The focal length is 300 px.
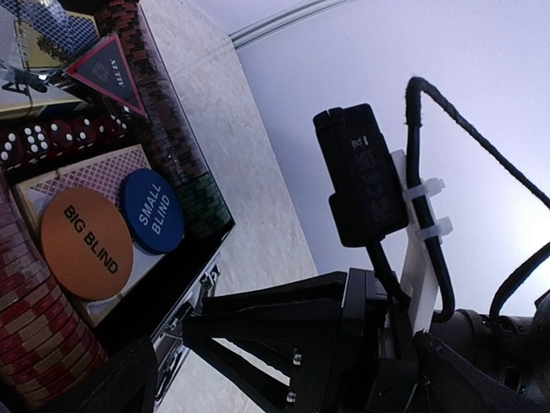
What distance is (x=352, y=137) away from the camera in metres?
0.106

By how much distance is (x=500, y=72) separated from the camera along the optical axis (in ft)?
1.574

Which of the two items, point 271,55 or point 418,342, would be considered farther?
point 271,55

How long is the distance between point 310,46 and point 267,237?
43.8 cm

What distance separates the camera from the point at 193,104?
0.312 meters

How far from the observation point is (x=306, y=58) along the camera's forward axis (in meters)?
0.591

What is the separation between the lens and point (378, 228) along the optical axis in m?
0.104

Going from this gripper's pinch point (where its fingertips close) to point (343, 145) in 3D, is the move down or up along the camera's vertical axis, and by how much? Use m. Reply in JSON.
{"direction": "up", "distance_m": 0.073}

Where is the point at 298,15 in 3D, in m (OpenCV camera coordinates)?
(0.050, -0.415, 0.571)

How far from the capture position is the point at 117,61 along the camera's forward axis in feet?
0.493

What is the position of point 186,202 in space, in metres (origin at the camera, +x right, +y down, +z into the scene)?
(-0.057, -0.003, 0.187)

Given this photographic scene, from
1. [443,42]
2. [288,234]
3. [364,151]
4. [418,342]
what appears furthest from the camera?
[443,42]

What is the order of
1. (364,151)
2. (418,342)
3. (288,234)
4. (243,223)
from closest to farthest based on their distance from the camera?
(418,342) < (364,151) < (243,223) < (288,234)

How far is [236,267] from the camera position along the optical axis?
28.7 cm

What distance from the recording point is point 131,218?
0.439 feet

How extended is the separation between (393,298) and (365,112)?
7.4 cm

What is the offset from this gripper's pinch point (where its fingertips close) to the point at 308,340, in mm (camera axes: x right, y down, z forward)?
(10, -6, 0)

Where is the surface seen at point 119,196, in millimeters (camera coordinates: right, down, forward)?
(-76, -5, 135)

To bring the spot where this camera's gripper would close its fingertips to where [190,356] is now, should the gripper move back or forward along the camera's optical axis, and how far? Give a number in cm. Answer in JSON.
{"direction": "forward", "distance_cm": 8.6}

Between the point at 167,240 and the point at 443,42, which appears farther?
the point at 443,42

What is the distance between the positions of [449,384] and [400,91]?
1.969 feet

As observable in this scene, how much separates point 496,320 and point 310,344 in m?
0.081

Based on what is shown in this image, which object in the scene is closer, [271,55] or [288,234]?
[288,234]

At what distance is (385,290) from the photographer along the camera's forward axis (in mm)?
117

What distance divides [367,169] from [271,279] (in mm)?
271

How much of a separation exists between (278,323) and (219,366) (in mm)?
46

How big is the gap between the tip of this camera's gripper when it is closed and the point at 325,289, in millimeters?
61
